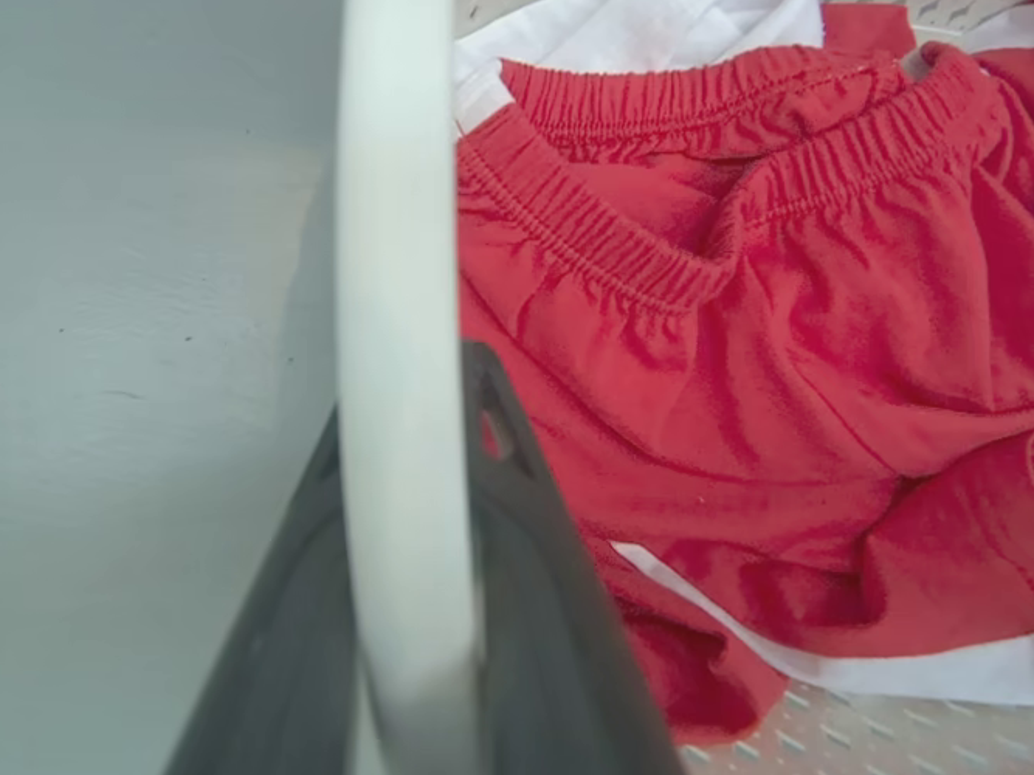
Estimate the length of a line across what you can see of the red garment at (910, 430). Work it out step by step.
True size ≈ 18.9 cm
Opposite edges: (832, 14), (960, 697)
Size in pixels = √((960 - 832)² + (697 - 14)²) = 695 px
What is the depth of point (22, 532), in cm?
22.1
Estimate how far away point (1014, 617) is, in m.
0.197
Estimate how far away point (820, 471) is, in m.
0.197
